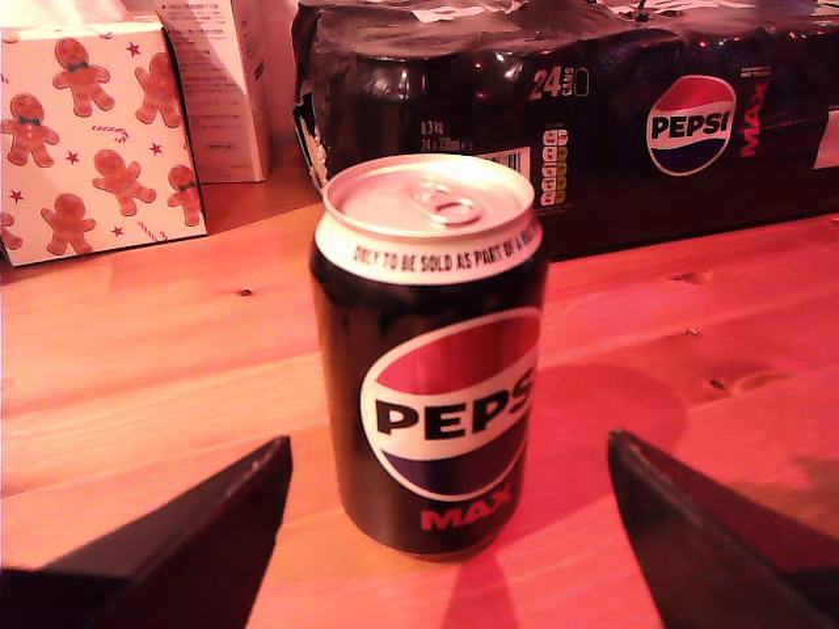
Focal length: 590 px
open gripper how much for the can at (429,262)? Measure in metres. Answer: Best guess: 0.059 m.
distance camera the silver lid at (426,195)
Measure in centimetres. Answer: It's 15.2 cm away.
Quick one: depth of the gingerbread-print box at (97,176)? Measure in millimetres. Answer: Depth: 345 mm.
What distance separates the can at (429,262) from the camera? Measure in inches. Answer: Around 5.3 in.
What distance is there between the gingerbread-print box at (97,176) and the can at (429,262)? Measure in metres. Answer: Looks like 0.294 m.
